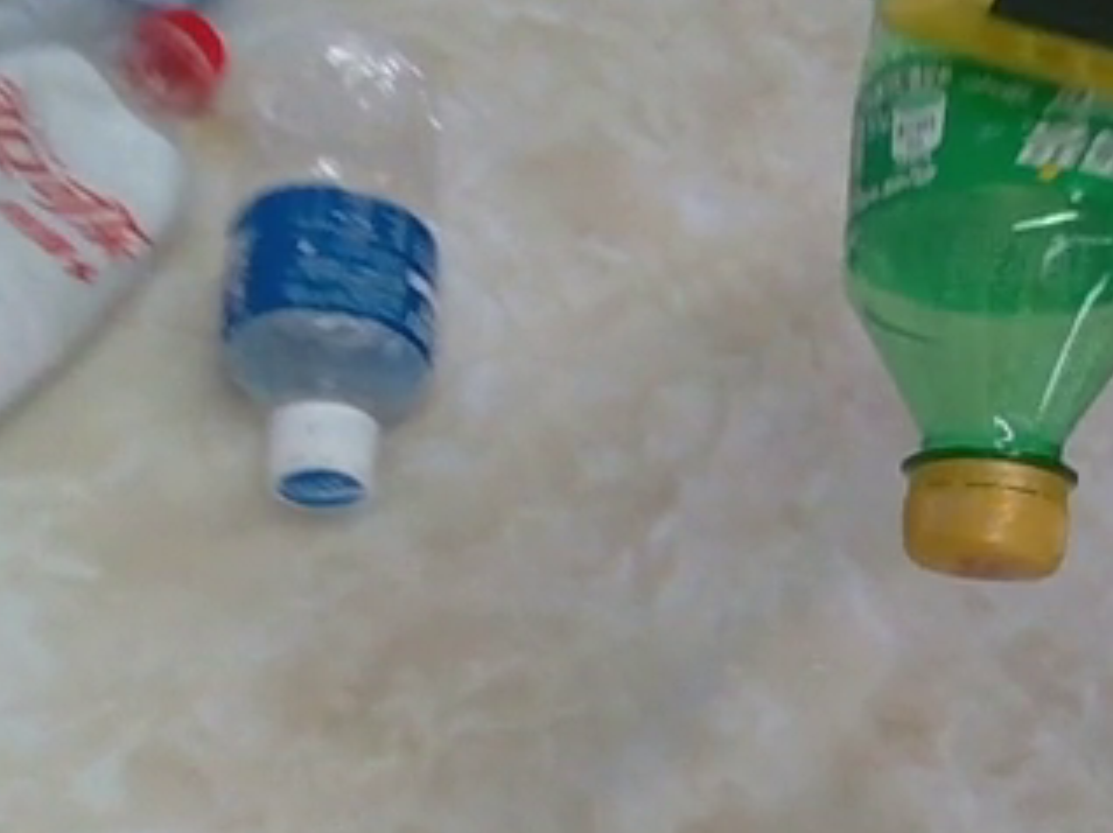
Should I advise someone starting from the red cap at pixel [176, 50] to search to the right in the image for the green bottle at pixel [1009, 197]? yes
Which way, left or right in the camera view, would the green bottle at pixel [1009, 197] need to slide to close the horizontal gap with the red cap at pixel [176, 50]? left
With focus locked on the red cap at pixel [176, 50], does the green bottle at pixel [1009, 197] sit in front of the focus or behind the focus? in front of the focus
